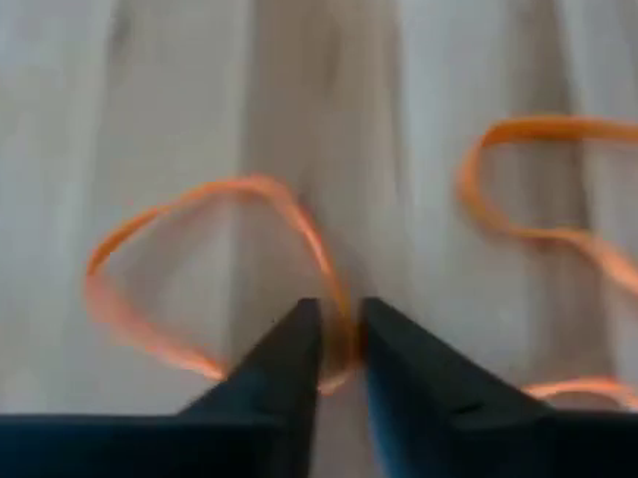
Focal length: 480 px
Q: Are the camera and the surface at 558,288 separated by more than 10 inches? Return a boolean.
A: False
Q: What is the true 3D distance from the surface at 273,330 to the surface at 342,217, in inches?
A: About 1.7 inches.
Q: What's the range from the camera to the surface at 342,217, in inches?
A: About 4.7 inches.
Q: Does the surface at 452,167 fall at a range of less than 2 inches from the camera? Return a boolean.
A: False
Q: Compute the depth of the surface at 291,321 in camera coordinates. Use inches.
A: About 3.5 inches.
